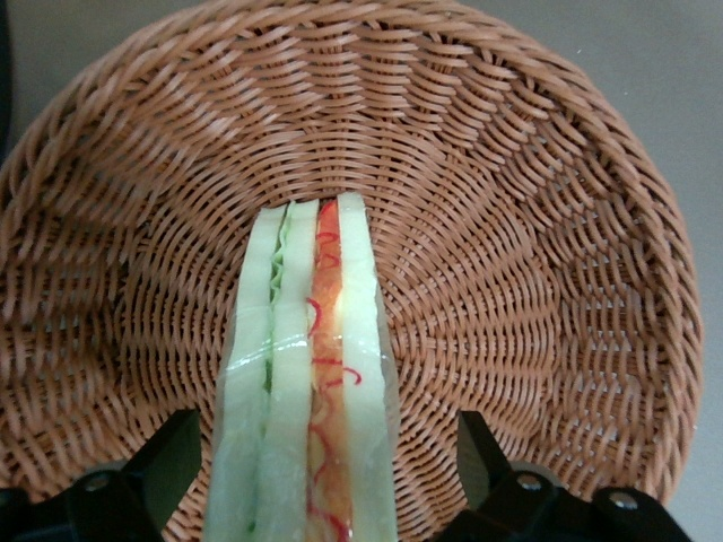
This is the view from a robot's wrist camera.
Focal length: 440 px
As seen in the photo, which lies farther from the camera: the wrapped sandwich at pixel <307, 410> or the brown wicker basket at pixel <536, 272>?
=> The brown wicker basket.
